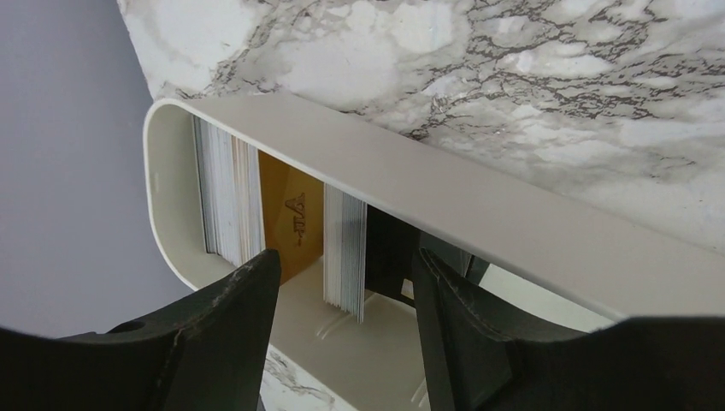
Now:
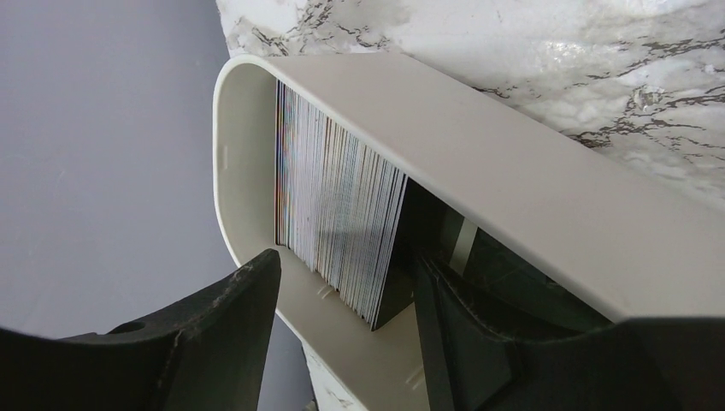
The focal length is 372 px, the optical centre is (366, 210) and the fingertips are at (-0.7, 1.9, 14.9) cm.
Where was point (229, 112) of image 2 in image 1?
[157, 145]
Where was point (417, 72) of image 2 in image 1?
[298, 104]
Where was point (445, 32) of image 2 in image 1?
[316, 75]
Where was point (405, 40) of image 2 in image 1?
[291, 84]
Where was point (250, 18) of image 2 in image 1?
[172, 81]
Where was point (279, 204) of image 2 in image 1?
[204, 215]
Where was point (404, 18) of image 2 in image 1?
[288, 69]
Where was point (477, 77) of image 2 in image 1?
[342, 104]
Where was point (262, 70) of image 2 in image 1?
[180, 109]
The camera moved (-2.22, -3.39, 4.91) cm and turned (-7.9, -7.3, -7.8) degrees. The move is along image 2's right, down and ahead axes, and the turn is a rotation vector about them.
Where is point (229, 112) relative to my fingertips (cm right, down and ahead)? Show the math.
Same point in image 1: (157, 145)
Lens distortion: small
Corrected for the turn = (157, 145) rotated by (7.9, 7.3, 7.8) degrees = (223, 72)
Disparity in y = 72 - 112 = -40 px
Pixels from centre = 72 - 210 = -138 px
Depth = (focal length * move down - pixels from centre * move ahead) / disparity = (372 * (-3.39) - (-138) * 4.91) / (-40) = (-1261.08 - (-677.58)) / (-40) = -583.5 / (-40) = 14.6 cm
Right of the camera = (x - centre x) * depth / focal length = (229 - 366) * 14.6 / 372 = -5.4 cm
Down from the camera = (y - centre y) * depth / focal length = (112 - 210) * 14.6 / 372 = -3.8 cm
From the fingertips = (right, down, depth) - fingertips = (-5.4, -3.8, 14.6) - (-0.7, 1.9, 14.9) = (-4.7, -5.7, -0.3) cm
Would closing now pinch that exact spot? no
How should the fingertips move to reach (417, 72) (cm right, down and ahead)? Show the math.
Same point in image 1: (298, 104)
Lens distortion: small
Corrected for the turn = (298, 104) rotated by (7.9, 7.3, 7.8) degrees = (363, 42)
Disparity in x = 363 - 417 = -54 px
Pixels from centre = 363 - 366 = -3 px
Depth = (focal length * move right - pixels from centre * move ahead) / disparity = (372 * (-2.22) - (-3) * 4.91) / (-54) = (-825.84 - (-14.73)) / (-54) = -811.11 / (-54) = 15.0 cm
Right of the camera = (x - centre x) * depth / focal length = (417 - 366) * 15.0 / 372 = 2.1 cm
Down from the camera = (y - centre y) * depth / focal length = (72 - 210) * 15.0 / 372 = -5.6 cm
From the fingertips = (right, down, depth) - fingertips = (2.1, -5.6, 15.0) - (-0.7, 1.9, 14.9) = (2.8, -7.5, 0.1) cm
Would closing now pinch that exact spot? no
